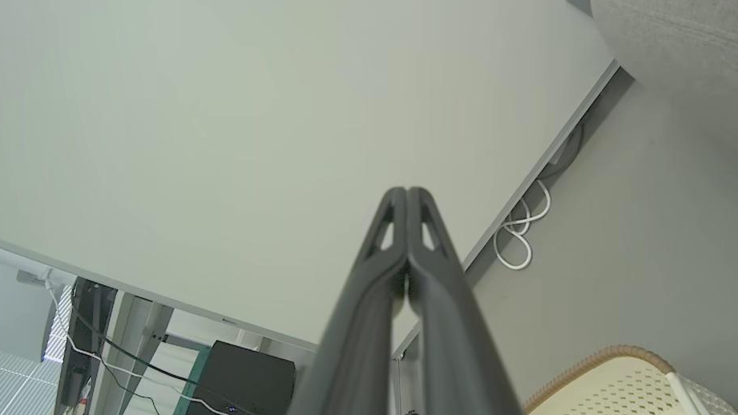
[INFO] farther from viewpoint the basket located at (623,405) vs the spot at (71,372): the spot at (71,372)
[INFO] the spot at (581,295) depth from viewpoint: 65 cm
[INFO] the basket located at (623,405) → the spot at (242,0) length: 79 cm
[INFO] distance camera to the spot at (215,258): 90 cm
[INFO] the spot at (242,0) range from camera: 63 cm
